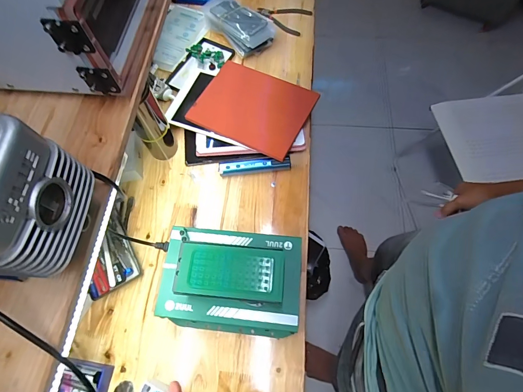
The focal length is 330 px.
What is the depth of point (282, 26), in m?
0.921
